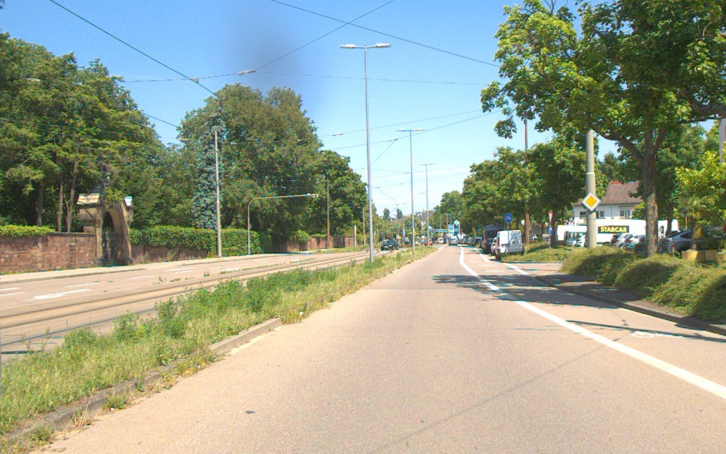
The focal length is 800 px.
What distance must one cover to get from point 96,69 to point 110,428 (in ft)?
178

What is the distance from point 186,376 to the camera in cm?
905

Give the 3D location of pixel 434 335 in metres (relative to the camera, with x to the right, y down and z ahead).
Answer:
(1.12, 1.63, 12.53)

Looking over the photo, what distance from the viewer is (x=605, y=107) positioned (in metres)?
21.2

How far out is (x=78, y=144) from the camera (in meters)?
48.5

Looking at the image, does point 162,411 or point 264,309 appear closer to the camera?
point 162,411

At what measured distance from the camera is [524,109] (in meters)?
27.0

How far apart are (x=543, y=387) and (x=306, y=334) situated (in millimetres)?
5219

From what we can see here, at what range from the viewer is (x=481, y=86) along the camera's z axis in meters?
26.7

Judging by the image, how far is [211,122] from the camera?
77.4 meters

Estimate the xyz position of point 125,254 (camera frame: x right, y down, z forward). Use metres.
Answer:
(-15.11, 1.65, 52.14)

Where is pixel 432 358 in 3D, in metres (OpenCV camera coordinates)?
(0.89, 1.61, 10.18)

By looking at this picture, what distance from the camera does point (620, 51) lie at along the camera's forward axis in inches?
672

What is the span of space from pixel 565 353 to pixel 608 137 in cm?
1579

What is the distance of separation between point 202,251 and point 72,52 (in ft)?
74.0

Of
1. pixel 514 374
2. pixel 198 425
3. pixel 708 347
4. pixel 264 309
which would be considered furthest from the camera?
pixel 264 309

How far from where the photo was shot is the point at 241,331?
12.1 meters

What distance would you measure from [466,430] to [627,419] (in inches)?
56.1

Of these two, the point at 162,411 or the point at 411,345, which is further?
the point at 411,345

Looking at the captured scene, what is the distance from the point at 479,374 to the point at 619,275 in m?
14.6

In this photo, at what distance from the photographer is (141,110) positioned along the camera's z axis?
49.0 metres

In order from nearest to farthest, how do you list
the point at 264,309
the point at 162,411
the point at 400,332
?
the point at 162,411, the point at 400,332, the point at 264,309

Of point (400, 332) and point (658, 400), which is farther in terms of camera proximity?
point (400, 332)
